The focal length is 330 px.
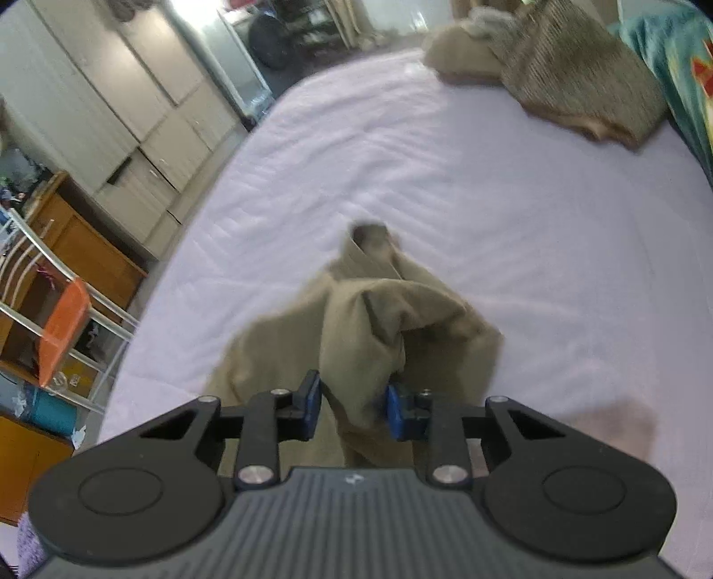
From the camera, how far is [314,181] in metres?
0.42

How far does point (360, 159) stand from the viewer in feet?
1.35

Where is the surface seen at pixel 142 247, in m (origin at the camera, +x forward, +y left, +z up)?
(1.498, 1.113, 0.265)

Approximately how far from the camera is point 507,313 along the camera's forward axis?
244mm

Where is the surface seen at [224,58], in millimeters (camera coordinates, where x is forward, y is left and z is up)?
(1699, 870, 1617)

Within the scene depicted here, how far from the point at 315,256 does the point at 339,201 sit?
0.08 m

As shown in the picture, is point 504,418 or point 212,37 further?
point 212,37

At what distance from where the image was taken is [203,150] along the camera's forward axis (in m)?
1.75

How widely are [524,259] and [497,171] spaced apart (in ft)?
0.40

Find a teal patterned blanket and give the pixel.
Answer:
[682, 67]

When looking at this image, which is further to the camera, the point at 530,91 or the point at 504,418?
the point at 530,91

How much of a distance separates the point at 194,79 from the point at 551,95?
2.07 meters

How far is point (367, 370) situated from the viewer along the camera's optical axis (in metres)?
0.13

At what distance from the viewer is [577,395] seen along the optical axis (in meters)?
0.19

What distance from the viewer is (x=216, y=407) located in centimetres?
8.7

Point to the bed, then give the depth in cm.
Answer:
[446, 178], 34.2 cm

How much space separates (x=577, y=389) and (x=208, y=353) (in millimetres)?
350

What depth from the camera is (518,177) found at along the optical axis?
308mm

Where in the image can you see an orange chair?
[58, 330]

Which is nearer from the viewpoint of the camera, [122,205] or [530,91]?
[530,91]
